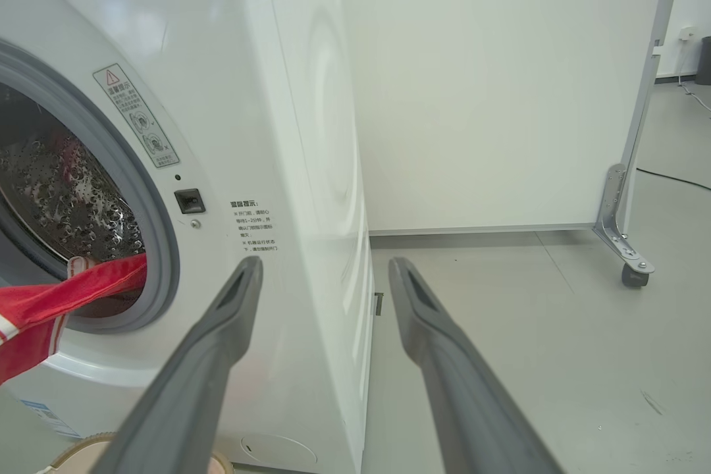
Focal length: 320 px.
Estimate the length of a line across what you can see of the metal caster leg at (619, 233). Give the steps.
Real size ≈ 26.1 cm
Edge pixels: (605, 183), (634, 287)
Size in pixels = √((634 − 605)² + (287 − 183)²) = 108 px
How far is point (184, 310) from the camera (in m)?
0.369
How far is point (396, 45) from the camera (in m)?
0.730
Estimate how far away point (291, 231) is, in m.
0.260
